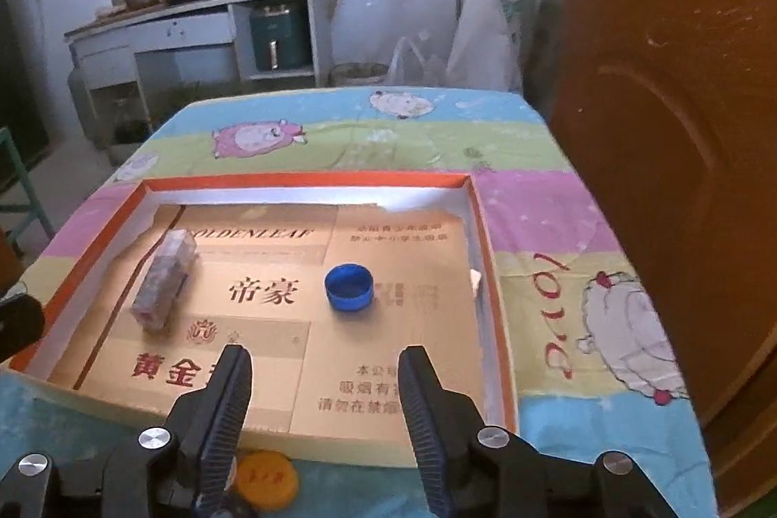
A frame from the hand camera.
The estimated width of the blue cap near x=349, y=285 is 0.03 m.
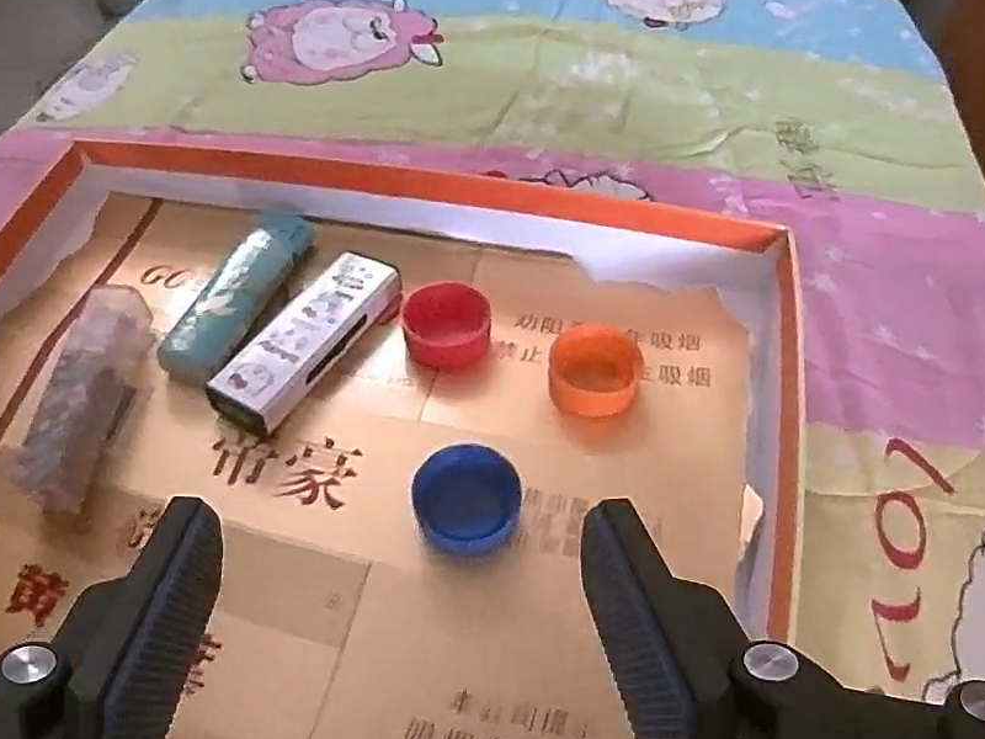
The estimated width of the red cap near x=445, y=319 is 0.03 m.
